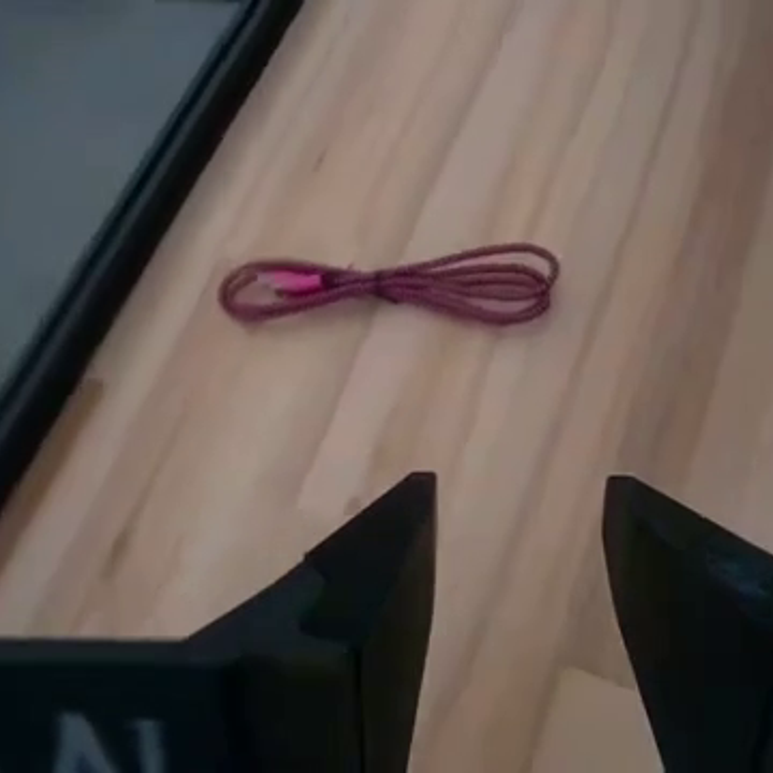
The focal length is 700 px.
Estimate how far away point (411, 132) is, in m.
0.347
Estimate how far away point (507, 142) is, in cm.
33.1
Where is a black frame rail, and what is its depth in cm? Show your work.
Position in the image: (59, 366)
Edges: (56, 303), (105, 333)
Apparent size = sqrt((105 - 56)^2 + (333 - 303)^2) = 57 px
Actual size ≈ 2.6 cm
Depth = focal length * actual size / apparent size = 700 * 2.6 / 57 = 31.9 cm
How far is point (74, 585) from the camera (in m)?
0.285
